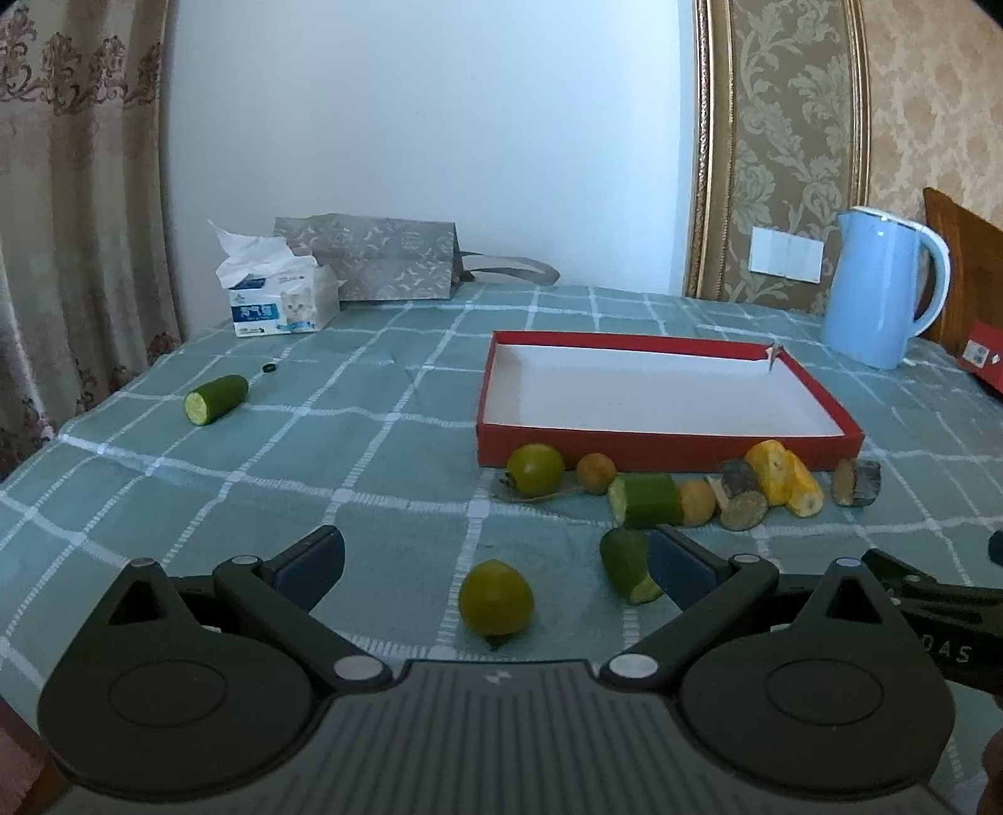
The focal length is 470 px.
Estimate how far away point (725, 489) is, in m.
0.26
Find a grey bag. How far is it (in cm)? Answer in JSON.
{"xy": [384, 259], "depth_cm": 65.3}
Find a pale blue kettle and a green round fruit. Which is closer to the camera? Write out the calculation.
Pale blue kettle: at (869, 323), depth ≈ 51.8 cm
Green round fruit: at (534, 468), depth ≈ 28.2 cm
Depths: 28.2 < 51.8
Closer: green round fruit
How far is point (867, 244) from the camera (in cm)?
48.9
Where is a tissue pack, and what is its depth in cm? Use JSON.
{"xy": [301, 301], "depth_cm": 54.6}
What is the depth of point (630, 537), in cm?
22.6
